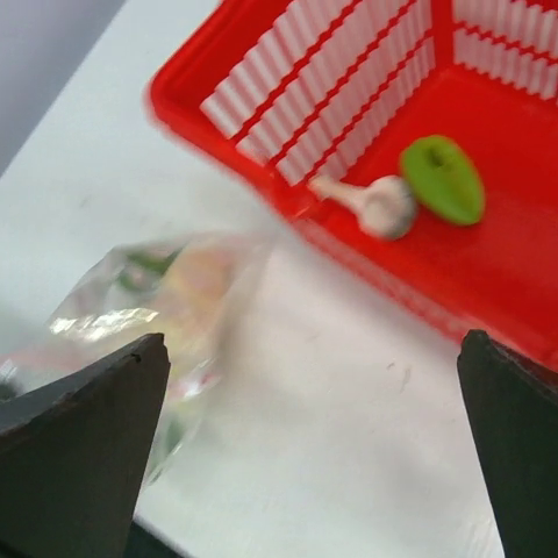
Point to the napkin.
I'd need a view that shows the napkin, and this one doesn't.

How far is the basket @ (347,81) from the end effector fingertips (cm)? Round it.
36cm

